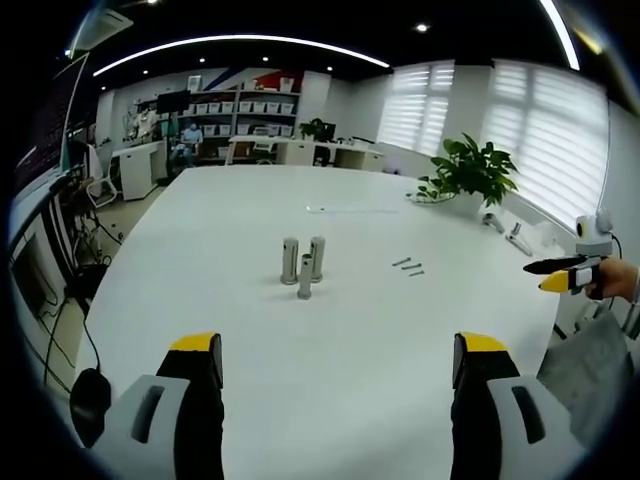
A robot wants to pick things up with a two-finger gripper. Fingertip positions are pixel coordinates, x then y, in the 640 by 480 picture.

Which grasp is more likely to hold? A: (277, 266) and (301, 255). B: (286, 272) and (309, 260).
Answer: A

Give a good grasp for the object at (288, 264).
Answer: [[274, 259], [305, 261]]

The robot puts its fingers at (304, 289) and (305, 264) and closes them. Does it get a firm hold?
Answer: Yes

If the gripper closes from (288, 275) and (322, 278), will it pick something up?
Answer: Yes

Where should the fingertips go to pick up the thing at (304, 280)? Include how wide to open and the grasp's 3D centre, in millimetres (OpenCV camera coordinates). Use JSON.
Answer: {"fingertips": [[293, 275], [317, 277]], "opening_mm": 30, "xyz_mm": [-36, 40, 261]}

